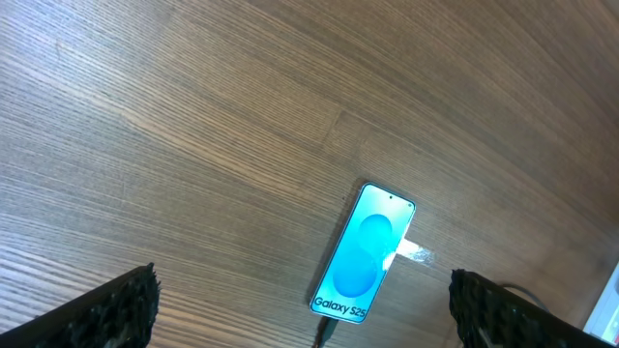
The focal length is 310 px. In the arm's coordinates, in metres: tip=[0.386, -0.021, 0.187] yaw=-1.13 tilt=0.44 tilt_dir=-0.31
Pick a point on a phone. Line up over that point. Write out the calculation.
Phone: at (381, 216)
Where the gripper would land: (240, 182)
Offset right in the image ≈ 0.143 m
Offset up in the image ≈ -0.041 m
Image right, in the arm's axes = (cos(yaw), sin(yaw)) = (cos(-1.13), sin(-1.13)) = (0.427, -0.904)
Image up, in the arm's axes = (-sin(yaw), cos(yaw)) = (0.904, 0.427)
Move = offset right × image right + offset up × image up = 0.143 × (0.427, -0.904) + (-0.041) × (0.904, 0.427) = (0.024, -0.147) m
Target = tip + move = (0.386, -0.021) + (0.024, -0.147) = (0.410, -0.168) m
Length of the move = √(0.024² + (-0.147)²) = 0.149 m
Lined up to begin with (within 0.02 m)? 0.149 ≥ 0.02, so no
